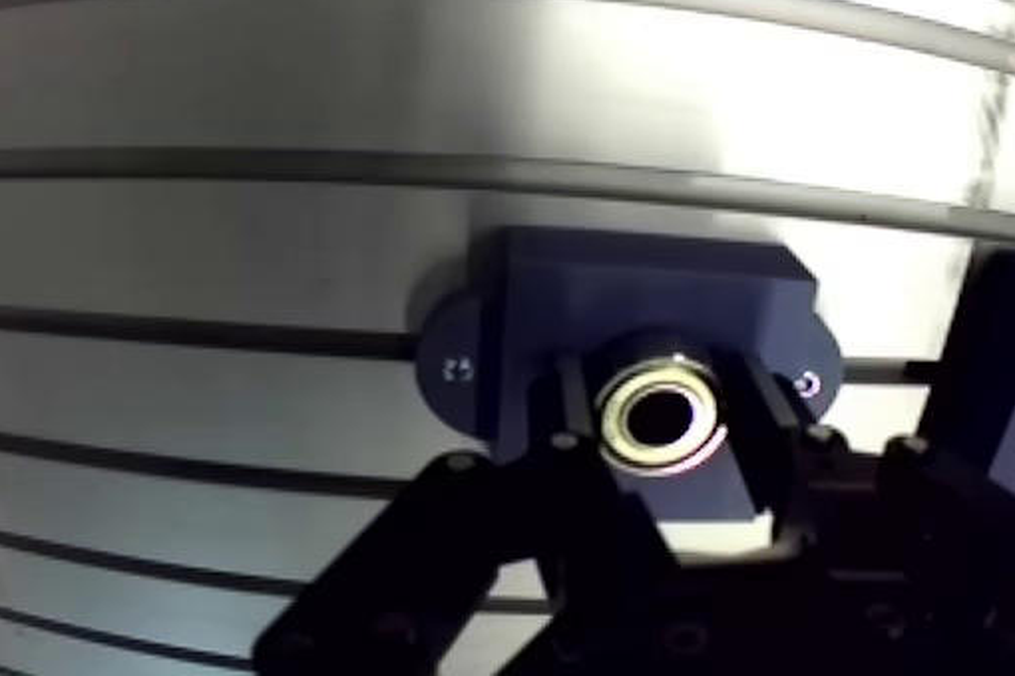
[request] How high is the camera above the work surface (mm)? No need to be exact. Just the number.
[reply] 183
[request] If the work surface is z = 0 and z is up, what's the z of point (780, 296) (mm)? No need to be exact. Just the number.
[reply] 24
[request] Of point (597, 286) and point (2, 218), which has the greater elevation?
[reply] point (597, 286)
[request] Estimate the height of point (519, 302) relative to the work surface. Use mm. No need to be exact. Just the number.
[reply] 24
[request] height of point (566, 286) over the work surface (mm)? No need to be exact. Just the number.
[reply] 24
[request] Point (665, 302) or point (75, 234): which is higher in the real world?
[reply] point (665, 302)
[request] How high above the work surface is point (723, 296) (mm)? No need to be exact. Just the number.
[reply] 24
